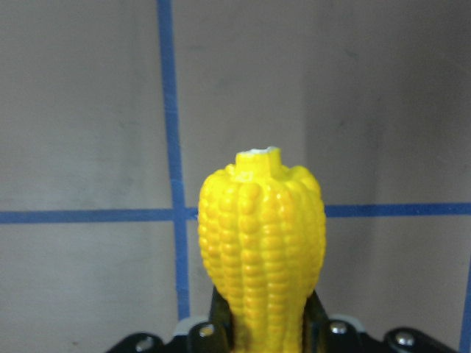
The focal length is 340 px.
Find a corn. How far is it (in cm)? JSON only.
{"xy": [262, 216], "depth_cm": 11.3}
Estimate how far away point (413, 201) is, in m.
0.261
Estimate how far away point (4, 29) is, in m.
0.233
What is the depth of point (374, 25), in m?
0.236
